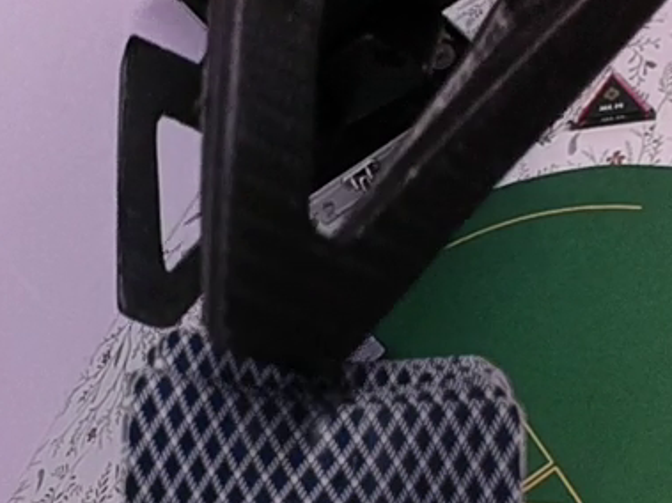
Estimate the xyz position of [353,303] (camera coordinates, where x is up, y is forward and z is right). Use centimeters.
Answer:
(-0.5, 6.3, 0.2)

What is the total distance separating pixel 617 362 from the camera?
305mm

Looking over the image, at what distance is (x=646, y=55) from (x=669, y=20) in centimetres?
4.8

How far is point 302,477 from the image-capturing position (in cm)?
6.9

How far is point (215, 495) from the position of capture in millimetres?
67

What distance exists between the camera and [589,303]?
33.8 cm

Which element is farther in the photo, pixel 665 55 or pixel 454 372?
pixel 665 55

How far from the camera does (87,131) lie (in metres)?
0.591

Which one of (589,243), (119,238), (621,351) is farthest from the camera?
(589,243)

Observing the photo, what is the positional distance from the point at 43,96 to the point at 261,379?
583 millimetres

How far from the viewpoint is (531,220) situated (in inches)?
15.74

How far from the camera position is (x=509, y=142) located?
0.224ft

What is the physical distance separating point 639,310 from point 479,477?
0.292 metres

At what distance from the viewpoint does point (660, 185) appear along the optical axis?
1.157 feet

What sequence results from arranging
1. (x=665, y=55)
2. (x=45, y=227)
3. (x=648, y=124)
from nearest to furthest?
(x=648, y=124) → (x=665, y=55) → (x=45, y=227)

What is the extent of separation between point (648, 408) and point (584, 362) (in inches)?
1.90

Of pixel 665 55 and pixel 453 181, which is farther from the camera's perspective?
pixel 665 55

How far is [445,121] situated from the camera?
0.067 m

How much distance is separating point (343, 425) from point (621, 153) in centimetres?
38.4

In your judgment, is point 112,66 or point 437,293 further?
point 112,66

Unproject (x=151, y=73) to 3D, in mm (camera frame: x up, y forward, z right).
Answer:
(49, 156, -50)

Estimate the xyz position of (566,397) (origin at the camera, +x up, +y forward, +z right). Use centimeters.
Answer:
(-8.0, 31.2, 12.8)
